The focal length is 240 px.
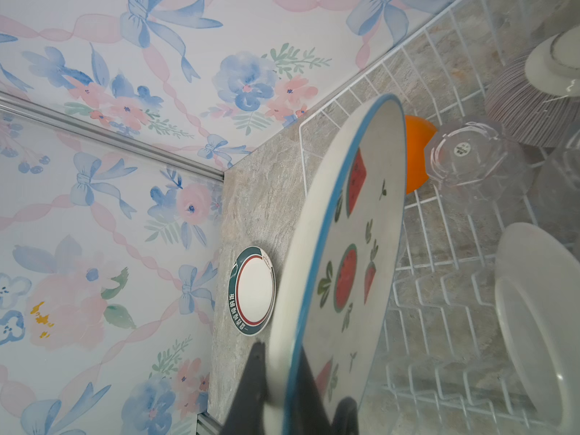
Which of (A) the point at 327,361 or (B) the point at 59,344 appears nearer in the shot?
(A) the point at 327,361

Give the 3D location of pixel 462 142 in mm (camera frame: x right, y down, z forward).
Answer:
(166, -68, 248)

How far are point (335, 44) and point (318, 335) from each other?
511mm

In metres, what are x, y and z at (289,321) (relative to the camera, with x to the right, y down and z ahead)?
(-0.001, 0.029, 0.073)

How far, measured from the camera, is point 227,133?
708 millimetres

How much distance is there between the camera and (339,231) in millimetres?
122

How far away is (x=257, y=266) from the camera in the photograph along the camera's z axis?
2.052 ft

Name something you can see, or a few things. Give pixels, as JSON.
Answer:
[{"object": "pale ribbed bowl", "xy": [568, 82]}]

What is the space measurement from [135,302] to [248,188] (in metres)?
0.438

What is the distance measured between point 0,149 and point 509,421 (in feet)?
3.299

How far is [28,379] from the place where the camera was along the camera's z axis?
0.479 m

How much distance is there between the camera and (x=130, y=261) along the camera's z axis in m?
0.665

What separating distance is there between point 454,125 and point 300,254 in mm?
258

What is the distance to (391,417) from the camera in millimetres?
346

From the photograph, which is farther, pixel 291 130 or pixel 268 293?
pixel 291 130

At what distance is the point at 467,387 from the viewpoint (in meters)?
0.296

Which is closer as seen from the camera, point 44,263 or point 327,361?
point 327,361

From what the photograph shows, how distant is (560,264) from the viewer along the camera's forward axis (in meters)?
0.164
